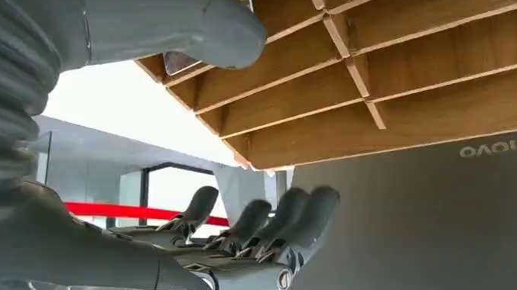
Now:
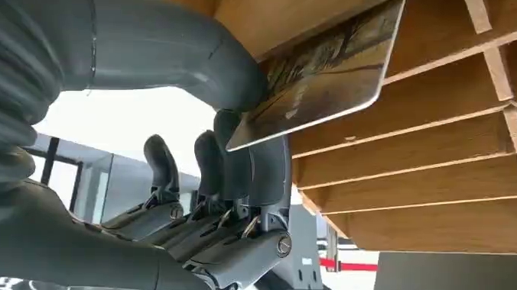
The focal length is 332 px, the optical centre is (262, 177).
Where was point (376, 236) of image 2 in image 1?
[272, 155]
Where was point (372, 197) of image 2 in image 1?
[257, 117]
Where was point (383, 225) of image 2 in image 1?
[274, 146]
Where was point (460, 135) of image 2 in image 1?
[308, 49]
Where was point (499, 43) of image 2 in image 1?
out of view
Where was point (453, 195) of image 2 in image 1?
[314, 105]
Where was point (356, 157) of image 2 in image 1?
[238, 78]
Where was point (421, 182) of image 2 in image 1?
[292, 98]
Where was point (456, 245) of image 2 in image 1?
[326, 153]
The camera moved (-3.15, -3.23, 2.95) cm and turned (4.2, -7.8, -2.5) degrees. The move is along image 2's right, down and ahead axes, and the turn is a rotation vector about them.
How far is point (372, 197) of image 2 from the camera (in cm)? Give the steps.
Same point in image 1: (257, 117)
Lens distortion: small
With the camera's turn undone = (257, 117) rotated by (-4.2, 7.8, 2.5) degrees = (304, 142)
Disparity in x = 304 - 372 = -68 px
Pixels from centre = 304 - 262 = 42 px
Depth = (focal length * move right - pixels from centre * move ahead) / disparity = (332 * (-3.15) - 42 * 2.95) / (-68) = (-1045.8 - 123.9) / (-68) = -1169.7 / (-68) = 17.2 cm
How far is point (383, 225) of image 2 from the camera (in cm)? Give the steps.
Same point in image 1: (274, 146)
Lens distortion: small
With the camera's turn undone = (274, 146) rotated by (-4.2, 7.8, 2.5) degrees = (320, 172)
Disparity in x = 320 - 383 = -63 px
Pixels from centre = 320 - 262 = 58 px
Depth = (focal length * move right - pixels from centre * move ahead) / disparity = (332 * (-3.15) - 58 * 2.95) / (-63) = (-1045.8 - 171.1) / (-63) = -1216.9 / (-63) = 19.3 cm
